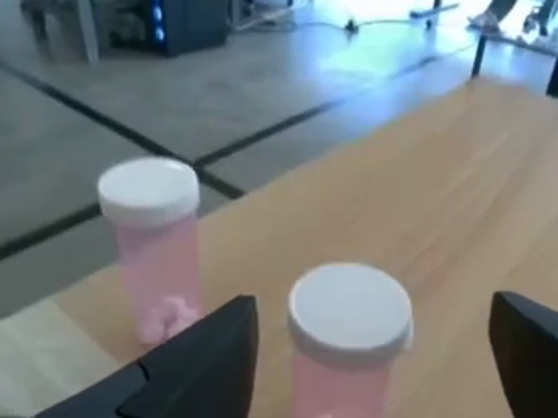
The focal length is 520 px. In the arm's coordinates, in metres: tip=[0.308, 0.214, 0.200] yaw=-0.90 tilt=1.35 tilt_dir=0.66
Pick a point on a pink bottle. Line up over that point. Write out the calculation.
Pink bottle: pixel (348, 375)
Where the gripper would land: (373, 318)
Error right in the image ≈ -0.004 m
Error up in the image ≈ -0.007 m
Image right, in the arm's axes = (cos(yaw), sin(yaw)) = (cos(-0.90), sin(-0.90)) = (0.622, -0.783)
Image up, in the arm's axes = (-sin(yaw), cos(yaw)) = (0.783, 0.622)
Move = error right × image right + error up × image up = -0.004 × (0.622, -0.783) + (-0.007) × (0.783, 0.622) = (-0.008, -0.001) m
Goal = tip + move = (0.308, 0.214) + (-0.008, -0.001) = (0.300, 0.213) m
Distance to move = √((-0.008)² + (-0.001)²) = 0.008 m
Lined up to begin with (within 0.02 m)? 0.008 < 0.02, so yes
